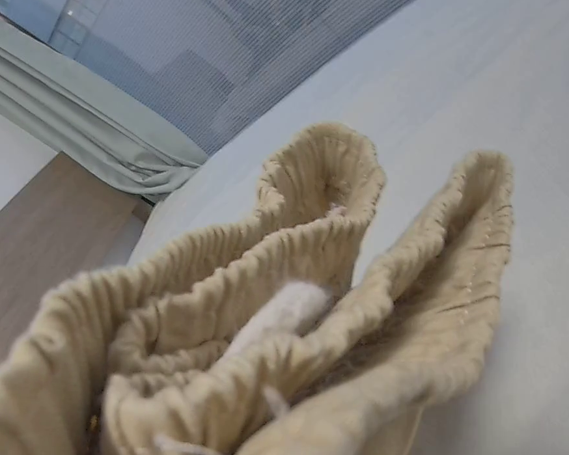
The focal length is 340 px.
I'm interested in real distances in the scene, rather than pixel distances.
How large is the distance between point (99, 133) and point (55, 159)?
0.723ft

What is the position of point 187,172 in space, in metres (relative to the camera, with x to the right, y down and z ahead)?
(-0.358, -0.219, 1.292)

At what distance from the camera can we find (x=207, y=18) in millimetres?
1103

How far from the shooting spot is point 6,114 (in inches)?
42.05

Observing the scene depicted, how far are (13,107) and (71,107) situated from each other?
25.8cm

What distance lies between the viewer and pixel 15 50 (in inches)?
37.07

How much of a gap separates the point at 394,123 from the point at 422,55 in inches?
8.02

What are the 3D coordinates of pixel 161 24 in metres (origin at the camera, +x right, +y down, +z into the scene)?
(-0.370, -0.737, 1.107)

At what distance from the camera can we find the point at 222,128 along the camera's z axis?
1.33 m

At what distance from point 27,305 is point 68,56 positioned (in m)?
1.00

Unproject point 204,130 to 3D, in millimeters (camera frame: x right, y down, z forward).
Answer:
(-296, -389, 1335)

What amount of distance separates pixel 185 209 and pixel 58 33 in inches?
35.97

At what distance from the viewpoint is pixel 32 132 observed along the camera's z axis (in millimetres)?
1116

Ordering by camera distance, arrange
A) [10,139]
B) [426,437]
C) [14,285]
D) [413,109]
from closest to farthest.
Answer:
[426,437]
[413,109]
[14,285]
[10,139]

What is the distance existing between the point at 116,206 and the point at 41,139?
0.43 m

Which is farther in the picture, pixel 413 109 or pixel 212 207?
pixel 212 207

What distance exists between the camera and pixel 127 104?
115.1 cm

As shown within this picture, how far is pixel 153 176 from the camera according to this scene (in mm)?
1250

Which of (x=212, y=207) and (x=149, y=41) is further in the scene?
(x=149, y=41)

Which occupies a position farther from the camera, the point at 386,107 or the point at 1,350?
the point at 1,350

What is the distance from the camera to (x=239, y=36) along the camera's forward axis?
114.2 centimetres

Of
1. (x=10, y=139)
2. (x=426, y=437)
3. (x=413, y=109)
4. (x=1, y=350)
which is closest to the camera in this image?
(x=426, y=437)

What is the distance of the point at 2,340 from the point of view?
68.3 cm
